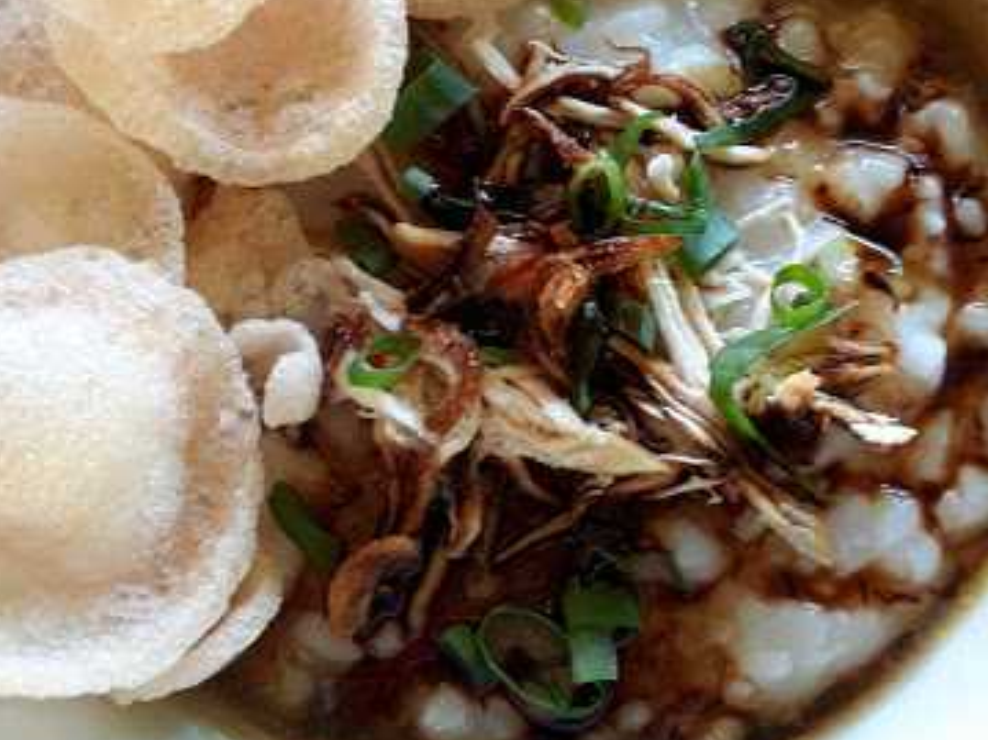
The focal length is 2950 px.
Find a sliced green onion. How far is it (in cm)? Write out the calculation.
Pixel: (749, 358)
Edge pixels: (719, 411), (813, 303)
Span in pixels = sqrt((813 - 719)**2 + (411 - 303)**2) = 143 px
True span ~ 2.0 cm
Distance from the camera = focal length * true span / span in pixels = 2950 * 2.0 / 143 = 41.3 cm
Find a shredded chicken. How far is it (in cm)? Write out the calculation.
Pixel: (554, 430)
Edge pixels: (482, 397), (670, 474)
Span in pixels = sqrt((670 - 482)**2 + (474 - 397)**2) = 203 px
True span ~ 2.8 cm
Distance from the camera = focal length * true span / span in pixels = 2950 * 2.8 / 203 = 40.7 cm
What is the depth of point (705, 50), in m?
0.445
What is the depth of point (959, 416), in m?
0.440
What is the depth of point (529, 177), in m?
0.431
